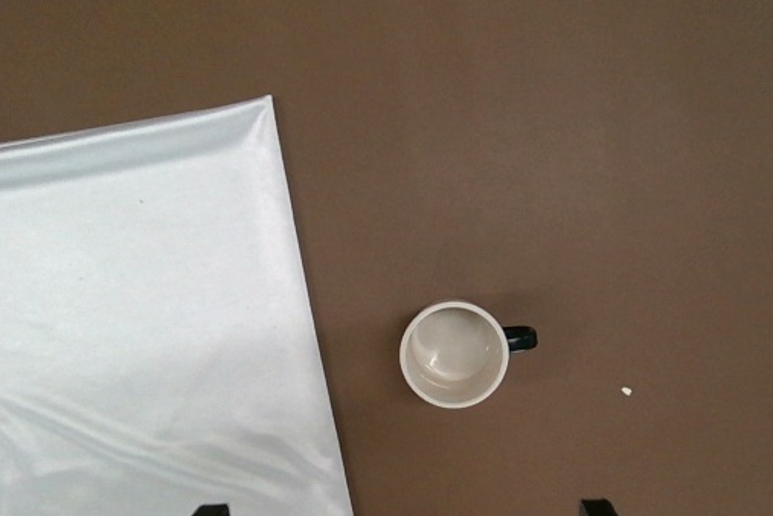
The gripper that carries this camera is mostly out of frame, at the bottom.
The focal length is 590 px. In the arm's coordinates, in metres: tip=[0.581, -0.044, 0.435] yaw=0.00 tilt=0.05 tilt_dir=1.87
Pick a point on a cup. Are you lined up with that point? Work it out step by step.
Cup: at (458, 350)
Spot straight below the gripper: (437, 325)
Gap right in the image ≈ 0.021 m
Gap up in the image ≈ -0.025 m
Image right, in the arm's axes = (cos(yaw), sin(yaw)) = (cos(0.00), sin(0.00)) = (1.000, 0.000)
Image up, in the arm's axes = (-sin(yaw), cos(yaw)) = (0.000, 1.000)
Move = gap right · image right + gap up · image up = 0.021 · (1.000, 0.000) + (-0.025) · (0.000, 1.000) = (0.021, -0.025) m
New position = tip + move = (0.581, -0.044) + (0.021, -0.025) = (0.602, -0.069) m
Length of the move = √(0.021² + (-0.025)²) = 0.033 m
Lined up (within 0.02 m)? 0.033 ≥ 0.02, so no
